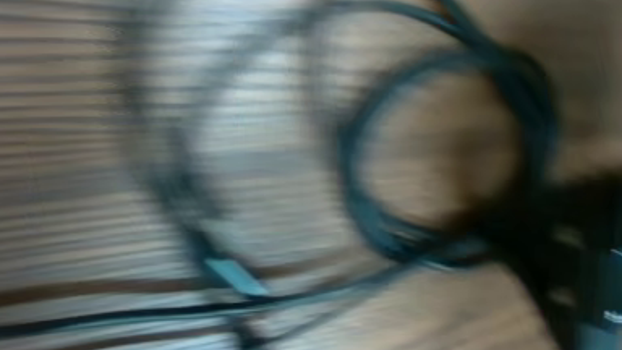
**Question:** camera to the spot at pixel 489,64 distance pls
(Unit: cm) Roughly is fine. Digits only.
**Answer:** 22

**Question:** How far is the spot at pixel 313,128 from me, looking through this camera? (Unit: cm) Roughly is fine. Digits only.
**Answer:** 20

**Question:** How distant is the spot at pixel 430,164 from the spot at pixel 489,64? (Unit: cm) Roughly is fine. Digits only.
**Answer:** 5

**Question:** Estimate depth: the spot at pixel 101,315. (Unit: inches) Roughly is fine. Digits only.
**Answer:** 8

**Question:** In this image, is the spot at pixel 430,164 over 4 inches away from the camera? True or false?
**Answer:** True

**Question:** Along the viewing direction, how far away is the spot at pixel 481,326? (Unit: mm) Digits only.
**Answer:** 251

